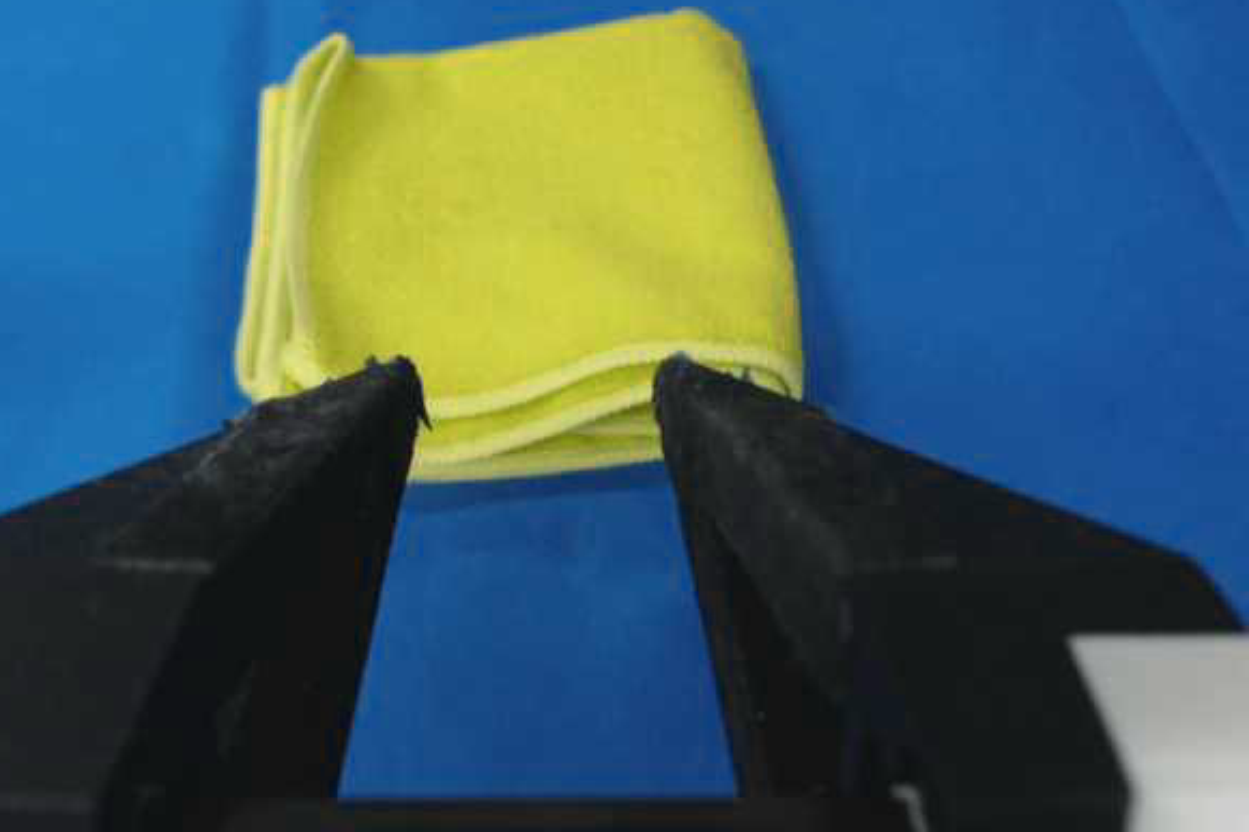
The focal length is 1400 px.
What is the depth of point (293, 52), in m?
0.466
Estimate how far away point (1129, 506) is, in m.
0.331
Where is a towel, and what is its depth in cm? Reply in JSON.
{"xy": [529, 218], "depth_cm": 39.2}
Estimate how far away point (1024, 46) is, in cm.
43.6
